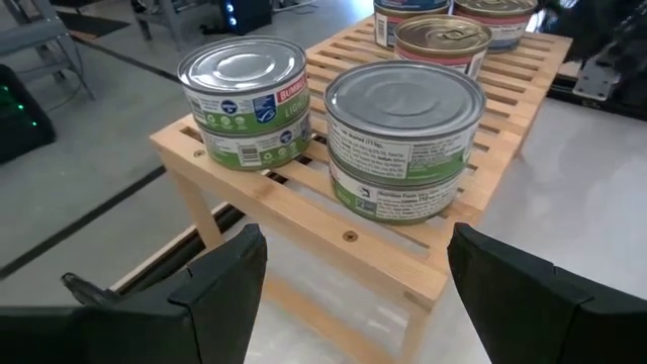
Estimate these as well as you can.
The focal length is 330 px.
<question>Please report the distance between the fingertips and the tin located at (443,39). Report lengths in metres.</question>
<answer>0.259 metres.</answer>
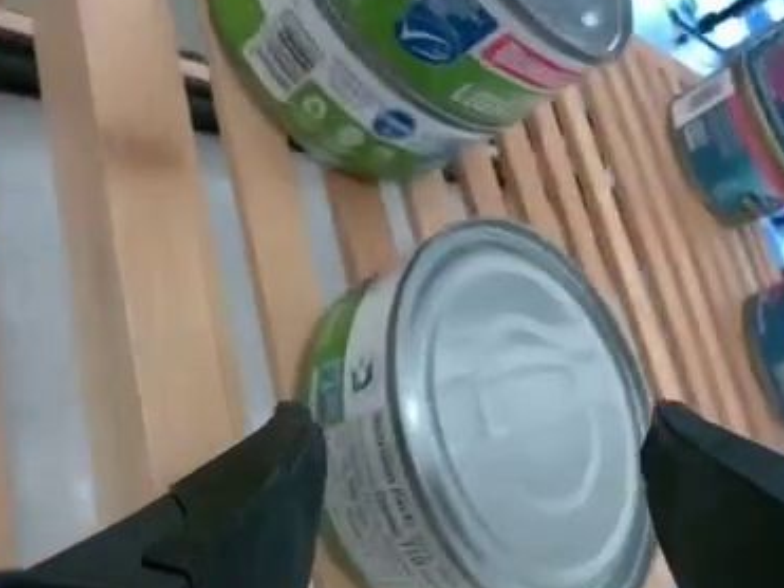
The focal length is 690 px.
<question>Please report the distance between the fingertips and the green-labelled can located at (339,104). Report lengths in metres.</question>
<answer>0.083 metres.</answer>
